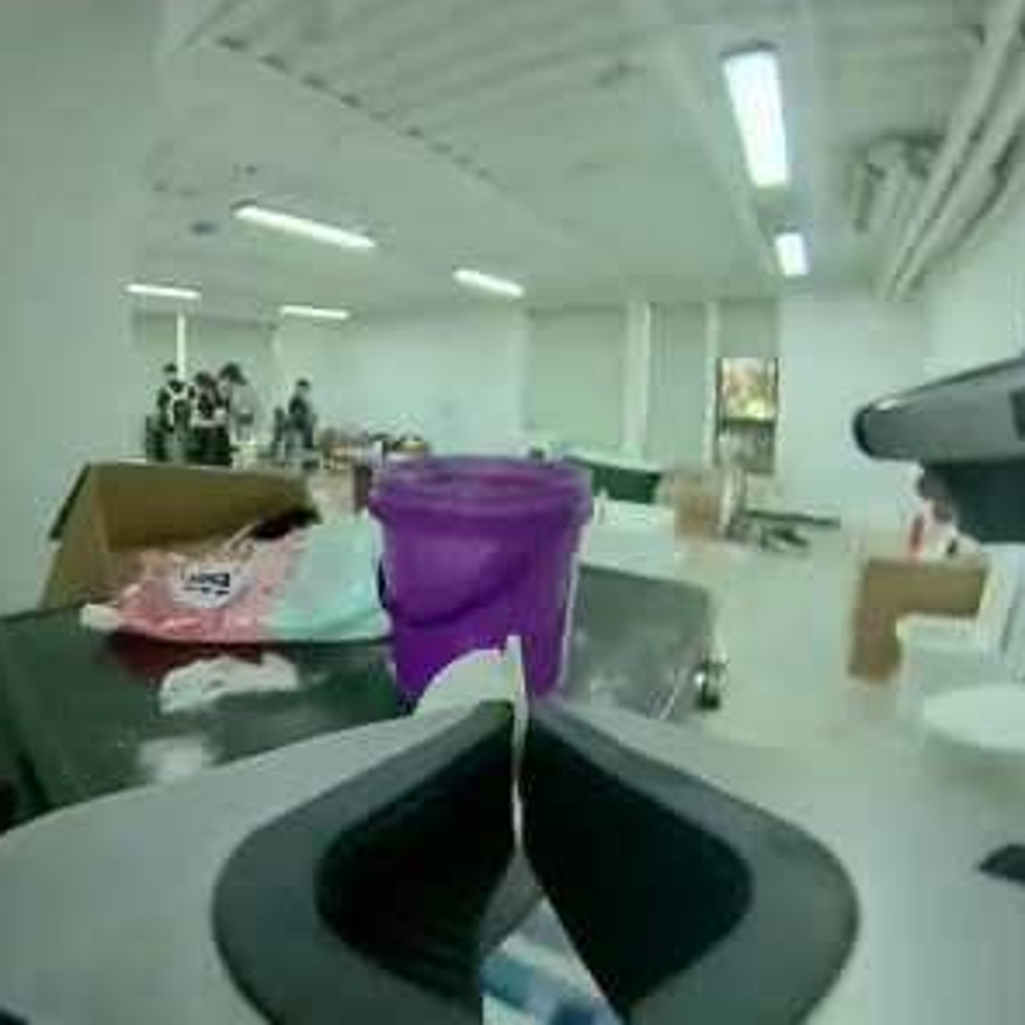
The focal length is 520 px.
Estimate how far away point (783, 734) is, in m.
1.88
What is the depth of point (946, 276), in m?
3.36
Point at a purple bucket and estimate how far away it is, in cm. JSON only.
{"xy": [484, 536], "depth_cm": 31.8}
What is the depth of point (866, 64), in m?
1.72
